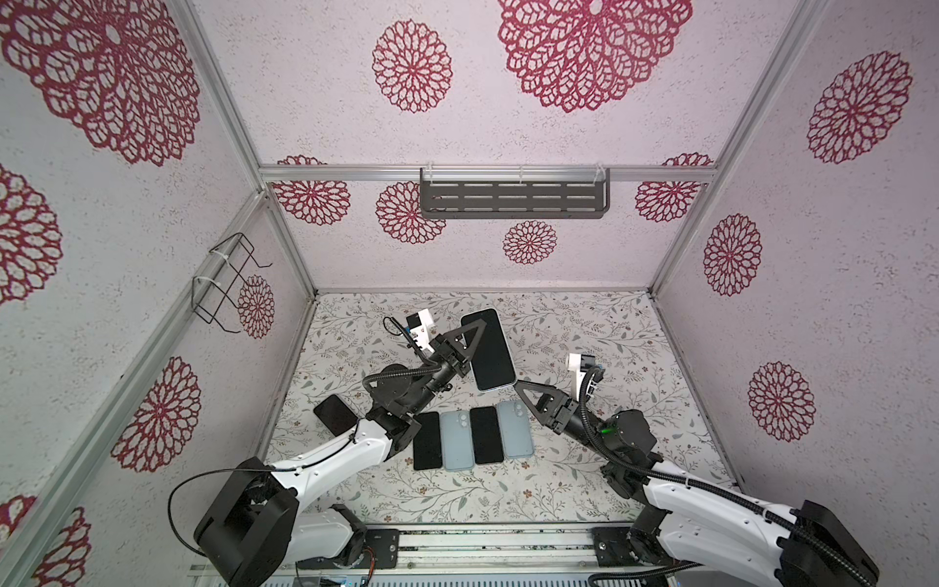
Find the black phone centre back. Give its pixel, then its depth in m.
(488, 444), 0.889 m
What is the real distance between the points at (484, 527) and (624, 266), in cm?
91.5
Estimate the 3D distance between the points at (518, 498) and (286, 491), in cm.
55.0
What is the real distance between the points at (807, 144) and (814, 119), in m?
0.05
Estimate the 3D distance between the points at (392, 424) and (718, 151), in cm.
101.8
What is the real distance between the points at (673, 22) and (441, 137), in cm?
52.0
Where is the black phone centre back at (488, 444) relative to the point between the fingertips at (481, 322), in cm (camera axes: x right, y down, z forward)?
2.4, 29.7, 20.9
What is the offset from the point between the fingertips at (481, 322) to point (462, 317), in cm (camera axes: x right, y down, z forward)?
-3.6, -0.9, 0.0
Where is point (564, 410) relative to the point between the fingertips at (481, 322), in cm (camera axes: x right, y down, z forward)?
13.5, 14.6, -7.7
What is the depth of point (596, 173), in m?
0.93
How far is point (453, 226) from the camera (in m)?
1.10
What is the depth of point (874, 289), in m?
0.61
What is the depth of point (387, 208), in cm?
103.6
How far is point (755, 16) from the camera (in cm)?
71.9
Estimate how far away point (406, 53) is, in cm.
75.6
